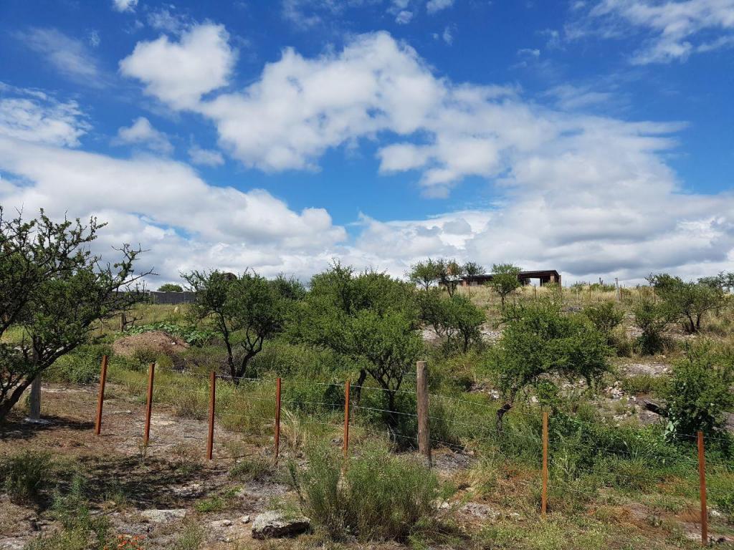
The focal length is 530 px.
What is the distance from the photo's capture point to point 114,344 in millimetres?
23344

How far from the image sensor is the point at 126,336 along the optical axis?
23.9 m

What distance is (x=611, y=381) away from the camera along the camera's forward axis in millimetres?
18391

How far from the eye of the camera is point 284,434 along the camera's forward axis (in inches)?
436

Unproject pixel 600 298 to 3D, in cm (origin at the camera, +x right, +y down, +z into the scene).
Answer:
(1598, 164, 3631)

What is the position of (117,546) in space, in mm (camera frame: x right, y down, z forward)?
(-2568, 2796, 5449)

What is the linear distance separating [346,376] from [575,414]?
747 centimetres

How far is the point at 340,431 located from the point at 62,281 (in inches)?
255

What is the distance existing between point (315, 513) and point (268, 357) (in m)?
16.4

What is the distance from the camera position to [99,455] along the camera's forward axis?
963 centimetres

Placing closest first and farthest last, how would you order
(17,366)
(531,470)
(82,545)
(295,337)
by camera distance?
(82,545) < (17,366) < (531,470) < (295,337)

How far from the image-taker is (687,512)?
778 centimetres

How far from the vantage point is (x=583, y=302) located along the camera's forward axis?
34594 mm

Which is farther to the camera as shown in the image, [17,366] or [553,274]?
[553,274]

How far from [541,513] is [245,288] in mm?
13609

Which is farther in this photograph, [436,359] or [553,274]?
[553,274]

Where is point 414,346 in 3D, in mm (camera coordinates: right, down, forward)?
(1080, 1616, 12008)

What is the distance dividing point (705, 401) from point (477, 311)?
1348 cm

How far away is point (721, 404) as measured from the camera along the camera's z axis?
10820mm

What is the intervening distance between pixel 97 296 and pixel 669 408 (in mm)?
11580

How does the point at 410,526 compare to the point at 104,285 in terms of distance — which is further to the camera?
the point at 104,285

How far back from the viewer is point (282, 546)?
595cm

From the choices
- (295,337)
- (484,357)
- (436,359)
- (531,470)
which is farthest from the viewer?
(436,359)
